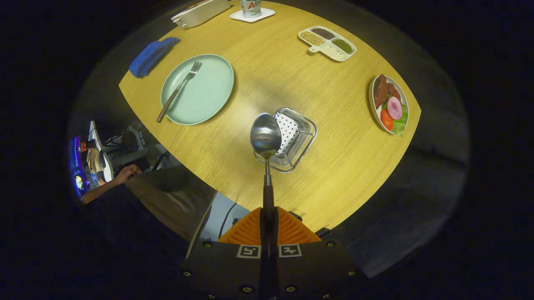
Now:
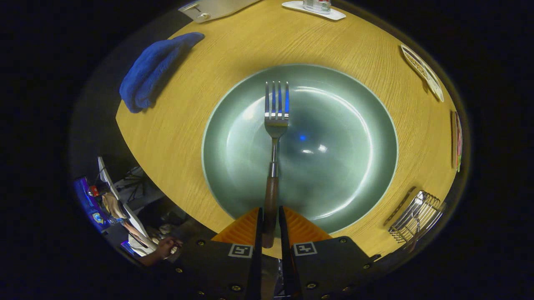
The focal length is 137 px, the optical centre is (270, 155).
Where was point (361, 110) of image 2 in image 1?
[222, 69]
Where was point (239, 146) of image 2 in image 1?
[175, 88]
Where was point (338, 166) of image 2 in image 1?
[208, 93]
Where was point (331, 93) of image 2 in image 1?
[211, 65]
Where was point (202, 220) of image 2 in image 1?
[154, 131]
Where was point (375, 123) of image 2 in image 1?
[227, 73]
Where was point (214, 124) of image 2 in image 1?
[169, 81]
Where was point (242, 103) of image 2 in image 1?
[180, 73]
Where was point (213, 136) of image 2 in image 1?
[168, 85]
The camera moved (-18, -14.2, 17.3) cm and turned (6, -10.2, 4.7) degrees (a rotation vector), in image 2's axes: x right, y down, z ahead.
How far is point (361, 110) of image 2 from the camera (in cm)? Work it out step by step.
Match in image 1: (222, 69)
Lens distortion: too large to triangulate
Depth ~ 11.6 cm
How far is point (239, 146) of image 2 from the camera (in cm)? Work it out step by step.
Match in image 1: (175, 88)
Lens distortion: too large to triangulate
Depth ~ 14.1 cm
